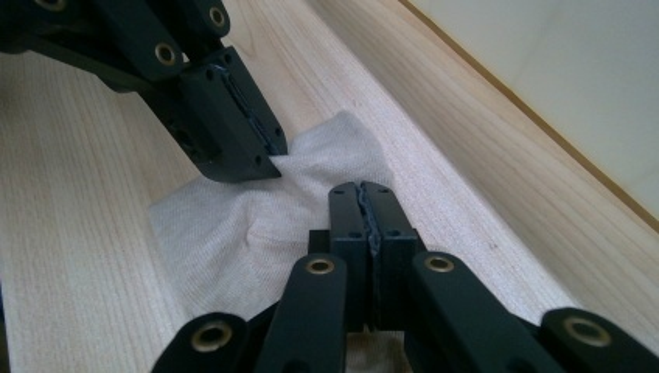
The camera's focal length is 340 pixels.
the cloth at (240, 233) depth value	110 millimetres
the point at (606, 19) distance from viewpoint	100 millimetres
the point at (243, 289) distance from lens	104 millimetres
